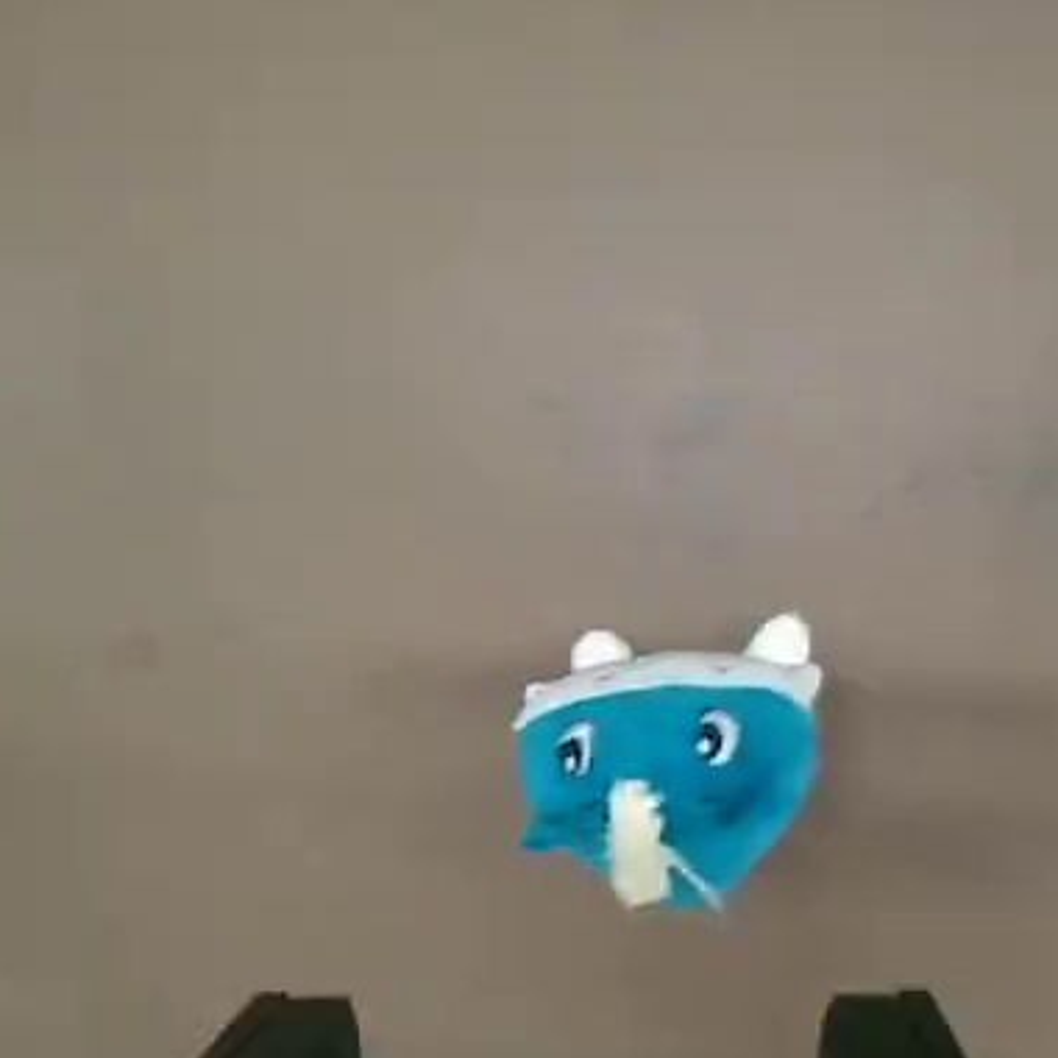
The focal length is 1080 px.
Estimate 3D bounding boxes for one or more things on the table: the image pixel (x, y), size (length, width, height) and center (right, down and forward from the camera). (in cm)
1. blue plush toy: [672, 775]; [13.8, 10.4, 19.5]; [7.4, 10.7, 52.0] cm

